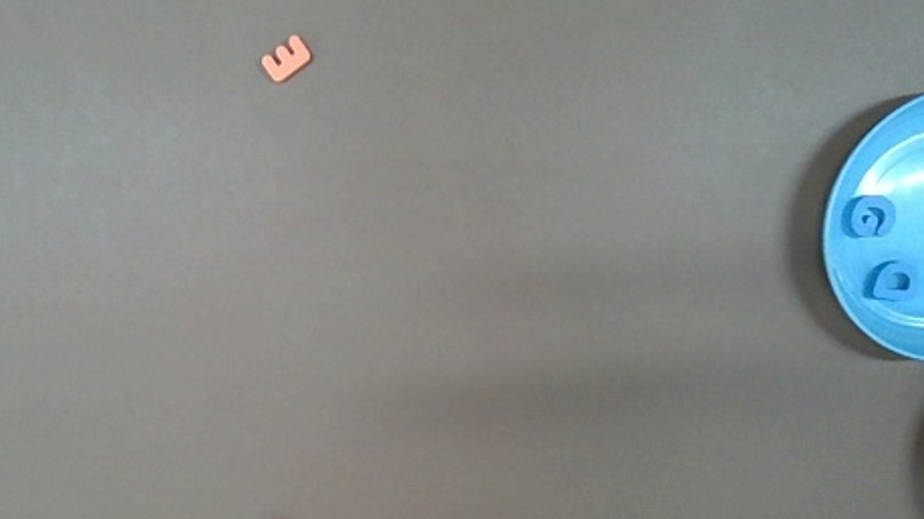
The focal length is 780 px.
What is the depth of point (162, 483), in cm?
60.7
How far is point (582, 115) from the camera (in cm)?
56.8
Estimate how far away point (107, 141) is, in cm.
56.8
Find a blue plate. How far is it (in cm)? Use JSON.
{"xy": [908, 208], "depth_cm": 57.4}
